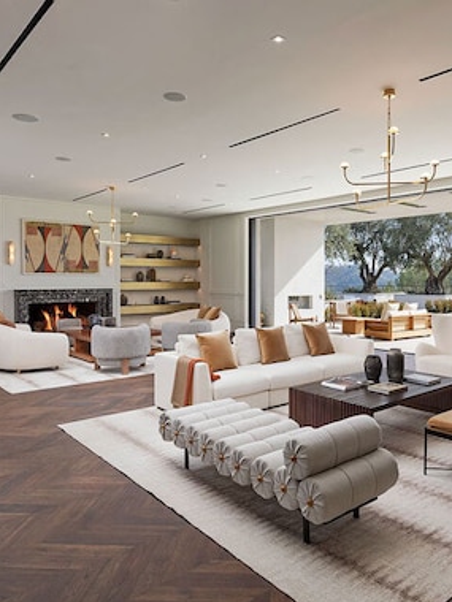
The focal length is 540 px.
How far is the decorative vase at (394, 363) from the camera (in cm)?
464.5
